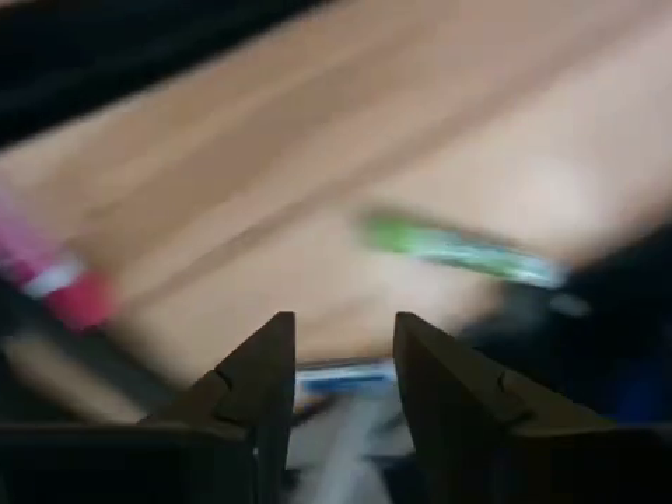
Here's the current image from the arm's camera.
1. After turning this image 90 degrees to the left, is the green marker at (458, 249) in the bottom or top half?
Top
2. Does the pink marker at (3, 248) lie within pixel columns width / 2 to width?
No
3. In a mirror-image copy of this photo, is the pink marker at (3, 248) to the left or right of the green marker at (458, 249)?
Right
